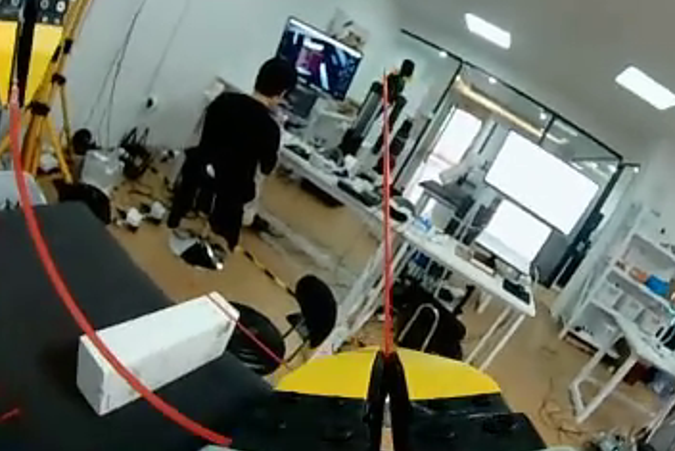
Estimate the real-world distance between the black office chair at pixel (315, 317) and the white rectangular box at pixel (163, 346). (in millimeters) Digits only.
832

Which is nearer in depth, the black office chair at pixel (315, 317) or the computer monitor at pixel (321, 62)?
black office chair

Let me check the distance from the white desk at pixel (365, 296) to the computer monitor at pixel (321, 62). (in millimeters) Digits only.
1511

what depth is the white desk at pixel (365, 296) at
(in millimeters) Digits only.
2176

